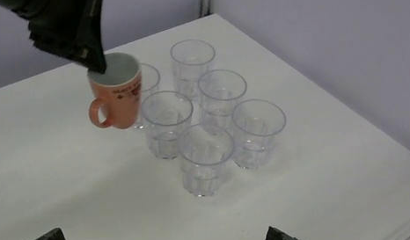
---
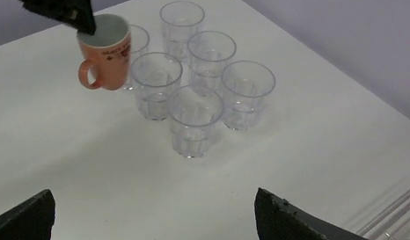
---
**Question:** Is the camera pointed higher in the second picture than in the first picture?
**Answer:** no

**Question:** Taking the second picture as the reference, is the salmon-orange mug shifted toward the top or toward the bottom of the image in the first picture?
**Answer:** toward the bottom

